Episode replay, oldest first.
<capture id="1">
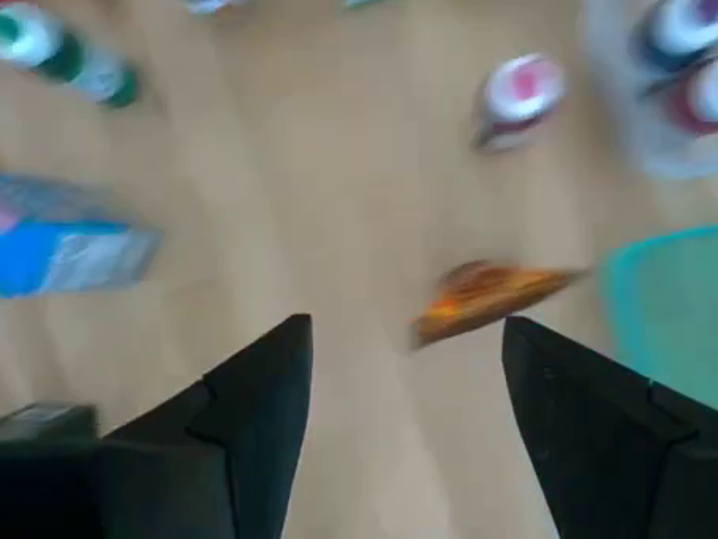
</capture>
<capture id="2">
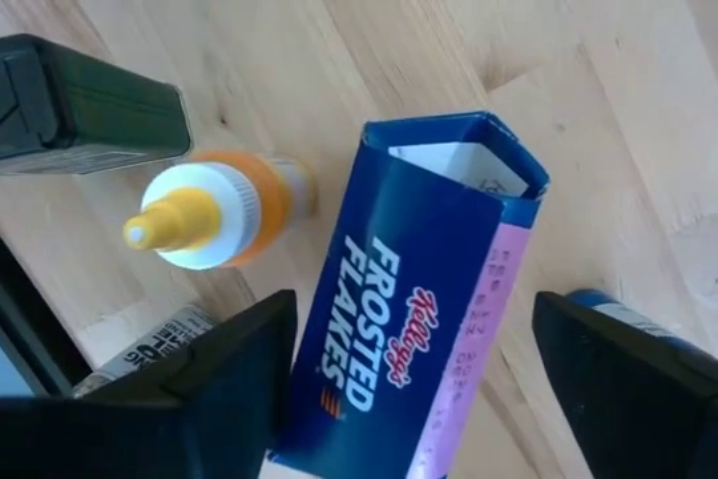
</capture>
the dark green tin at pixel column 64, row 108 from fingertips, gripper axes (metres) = 0.098 to the left, 0.047 up and 0.028 forward
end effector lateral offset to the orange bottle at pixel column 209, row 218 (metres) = 0.051 to the left
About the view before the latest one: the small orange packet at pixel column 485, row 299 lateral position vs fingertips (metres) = 0.046 to the right
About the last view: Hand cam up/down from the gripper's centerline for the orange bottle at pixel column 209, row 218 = up
